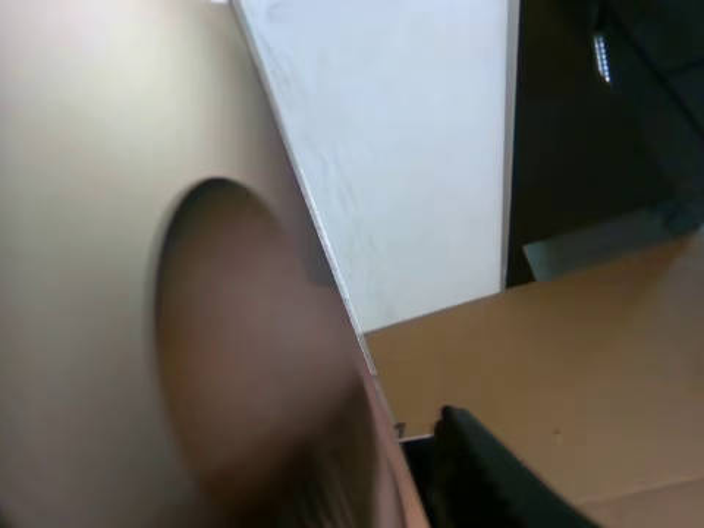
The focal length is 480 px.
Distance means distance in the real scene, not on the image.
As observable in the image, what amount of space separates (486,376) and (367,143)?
57.8 cm

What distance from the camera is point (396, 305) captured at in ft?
3.006

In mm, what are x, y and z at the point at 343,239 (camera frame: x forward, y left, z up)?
(673, 12, 34)

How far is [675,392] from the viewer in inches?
32.45

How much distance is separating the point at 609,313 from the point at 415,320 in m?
0.368

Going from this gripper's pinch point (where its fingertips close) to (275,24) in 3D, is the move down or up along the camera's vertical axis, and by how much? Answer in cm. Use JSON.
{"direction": "up", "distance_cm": 22.5}

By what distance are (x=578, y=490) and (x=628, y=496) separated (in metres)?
0.075

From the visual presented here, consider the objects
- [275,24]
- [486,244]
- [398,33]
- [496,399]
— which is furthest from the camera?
[496,399]

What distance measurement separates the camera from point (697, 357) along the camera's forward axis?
0.837 meters

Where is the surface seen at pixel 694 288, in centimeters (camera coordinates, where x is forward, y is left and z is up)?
(88.3, -63.4, -4.5)

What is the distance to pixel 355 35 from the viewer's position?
404 mm

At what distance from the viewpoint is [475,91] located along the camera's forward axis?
50.3 centimetres

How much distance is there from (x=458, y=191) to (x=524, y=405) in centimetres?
46.0

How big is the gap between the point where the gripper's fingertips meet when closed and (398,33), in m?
0.398

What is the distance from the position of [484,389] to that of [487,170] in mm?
462

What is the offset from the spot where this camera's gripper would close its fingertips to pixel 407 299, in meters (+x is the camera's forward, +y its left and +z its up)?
(0.806, -0.105, -0.034)

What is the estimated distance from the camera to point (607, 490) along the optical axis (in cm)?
79.1

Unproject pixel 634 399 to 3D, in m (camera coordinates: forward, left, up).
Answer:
(0.835, -0.494, -0.238)

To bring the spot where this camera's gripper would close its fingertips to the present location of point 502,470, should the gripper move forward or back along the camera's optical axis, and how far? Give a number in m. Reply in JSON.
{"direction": "back", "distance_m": 0.026}

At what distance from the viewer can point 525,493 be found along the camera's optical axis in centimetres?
6.3

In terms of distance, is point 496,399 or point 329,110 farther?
point 496,399

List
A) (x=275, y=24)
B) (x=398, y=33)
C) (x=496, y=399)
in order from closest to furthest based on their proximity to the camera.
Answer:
(x=275, y=24) < (x=398, y=33) < (x=496, y=399)

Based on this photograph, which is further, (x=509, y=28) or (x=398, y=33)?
(x=509, y=28)

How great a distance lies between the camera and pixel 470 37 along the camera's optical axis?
443mm

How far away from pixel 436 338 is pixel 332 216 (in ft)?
1.504

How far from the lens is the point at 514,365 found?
0.911m

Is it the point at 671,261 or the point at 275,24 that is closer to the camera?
the point at 275,24
